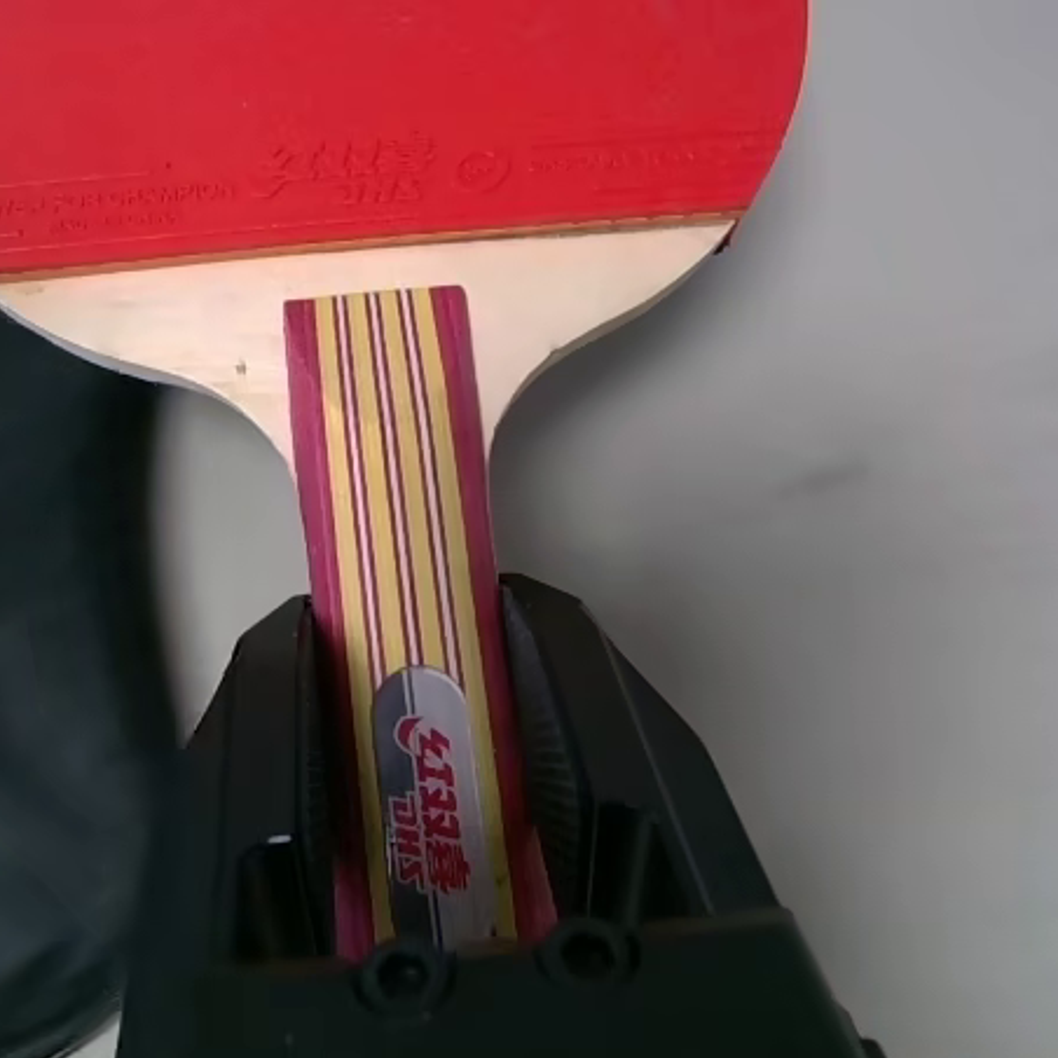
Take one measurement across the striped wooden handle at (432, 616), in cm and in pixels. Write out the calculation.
Actual size: about 2.4 cm
Edge pixels: (322, 628), (499, 610)
Apparent size = sqrt((499 - 322)^2 + (628 - 610)^2) = 178 px
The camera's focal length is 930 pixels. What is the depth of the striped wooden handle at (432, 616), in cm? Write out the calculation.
Distance from the camera = focal length * actual size / apparent size = 930 * 2.4 / 178 = 12.5 cm
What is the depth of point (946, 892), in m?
0.164
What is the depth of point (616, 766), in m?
0.088
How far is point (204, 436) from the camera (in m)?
0.190
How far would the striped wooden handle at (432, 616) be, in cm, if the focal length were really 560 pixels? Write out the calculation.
Distance from the camera = focal length * actual size / apparent size = 560 * 2.4 / 178 = 7.6 cm
